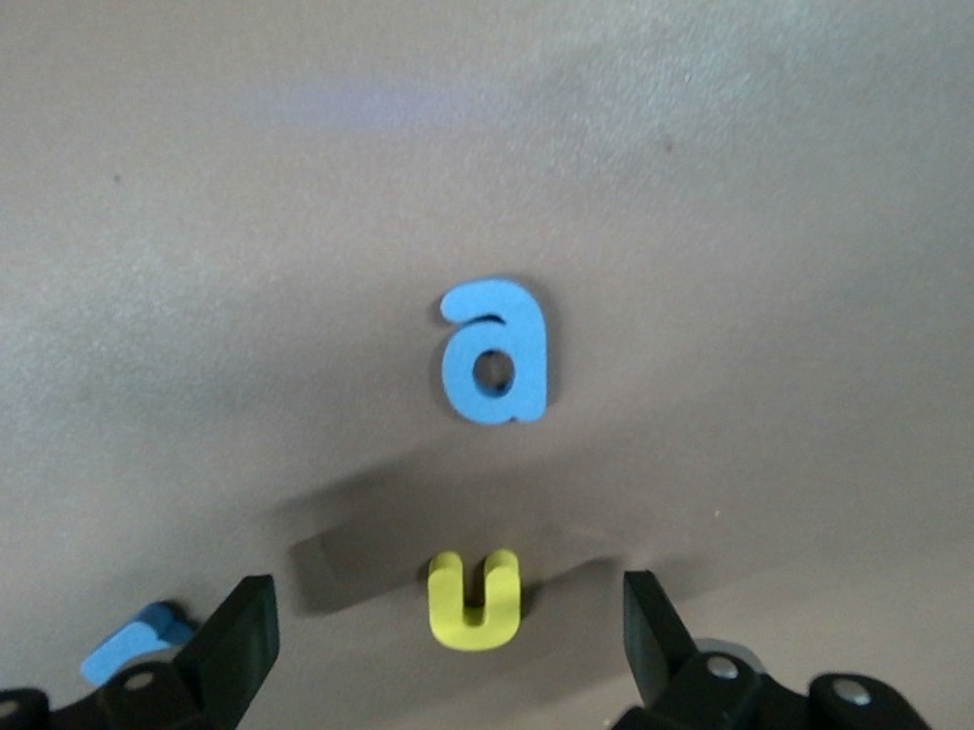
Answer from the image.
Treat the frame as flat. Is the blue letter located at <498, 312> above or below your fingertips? above
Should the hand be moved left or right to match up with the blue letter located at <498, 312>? right
